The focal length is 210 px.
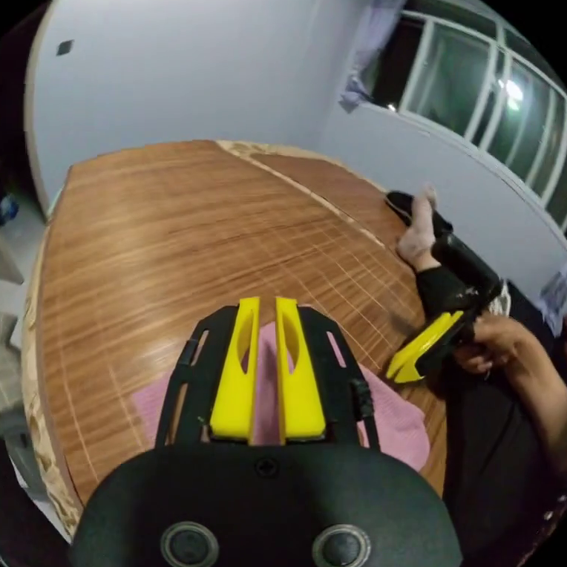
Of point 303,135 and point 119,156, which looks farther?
point 303,135

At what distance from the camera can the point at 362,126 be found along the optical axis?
1.77 meters

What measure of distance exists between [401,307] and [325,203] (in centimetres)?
46.0

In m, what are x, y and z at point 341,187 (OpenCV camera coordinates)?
(0.282, -0.467, 0.953)

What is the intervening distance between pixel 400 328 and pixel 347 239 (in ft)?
0.96

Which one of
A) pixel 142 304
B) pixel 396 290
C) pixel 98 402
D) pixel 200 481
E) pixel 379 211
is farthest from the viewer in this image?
pixel 379 211

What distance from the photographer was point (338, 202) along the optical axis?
778 mm

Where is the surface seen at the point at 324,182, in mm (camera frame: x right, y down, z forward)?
(197, -473, 927)

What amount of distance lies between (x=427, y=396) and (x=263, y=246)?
45.4cm

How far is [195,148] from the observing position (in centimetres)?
96.2

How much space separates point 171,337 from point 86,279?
217 mm

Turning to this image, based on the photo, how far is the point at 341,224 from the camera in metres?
0.64

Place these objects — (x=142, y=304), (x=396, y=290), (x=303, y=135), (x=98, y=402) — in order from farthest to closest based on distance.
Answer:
1. (x=303, y=135)
2. (x=396, y=290)
3. (x=142, y=304)
4. (x=98, y=402)

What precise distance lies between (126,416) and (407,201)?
4.073 ft

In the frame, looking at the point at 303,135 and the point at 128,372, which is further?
the point at 303,135

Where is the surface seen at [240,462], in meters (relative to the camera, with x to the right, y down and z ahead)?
(-0.011, 0.047, 0.042)

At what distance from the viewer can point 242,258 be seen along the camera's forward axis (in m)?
0.42

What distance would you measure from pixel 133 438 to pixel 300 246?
476 millimetres

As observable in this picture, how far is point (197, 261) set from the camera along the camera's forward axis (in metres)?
0.38

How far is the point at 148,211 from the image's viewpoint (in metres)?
0.46

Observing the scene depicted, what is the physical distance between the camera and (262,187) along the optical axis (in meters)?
0.70

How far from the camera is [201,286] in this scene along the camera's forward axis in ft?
1.12

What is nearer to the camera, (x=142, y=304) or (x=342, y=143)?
(x=142, y=304)
